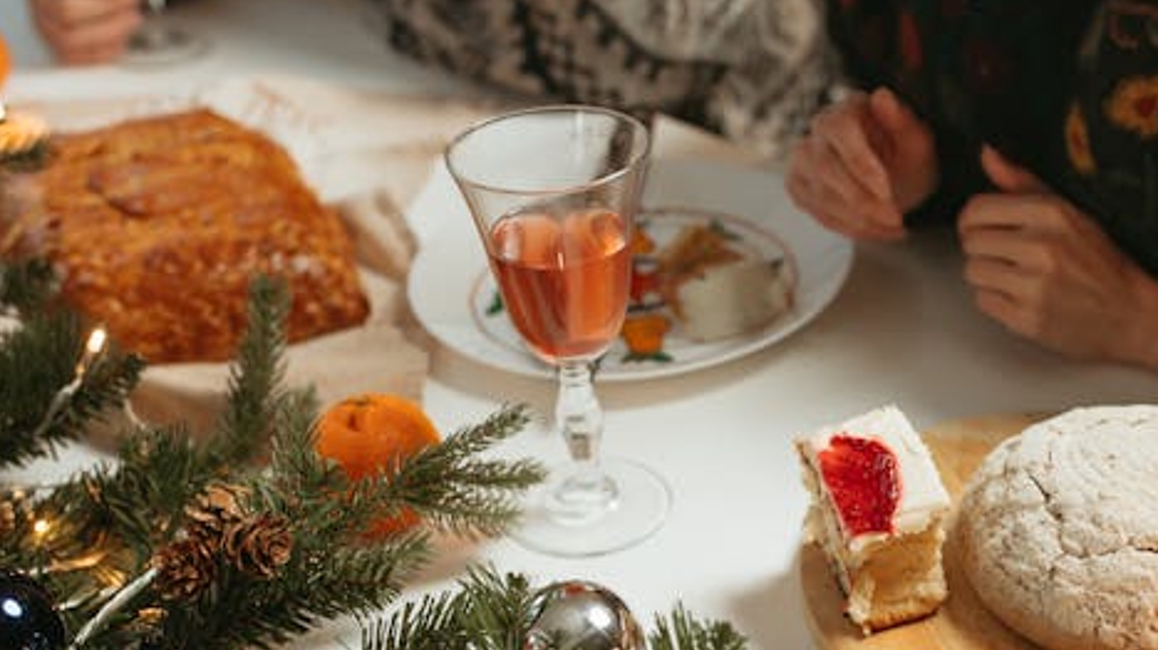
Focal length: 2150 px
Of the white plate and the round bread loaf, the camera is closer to the round bread loaf.
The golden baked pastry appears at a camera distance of 117.9 cm.
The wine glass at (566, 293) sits 100.1 cm from the camera.
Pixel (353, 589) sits 93.0 cm from the camera.
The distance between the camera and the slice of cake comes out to 94.3 cm.
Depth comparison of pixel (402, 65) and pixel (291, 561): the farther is pixel (402, 65).
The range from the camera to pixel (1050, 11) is 115.9 cm.
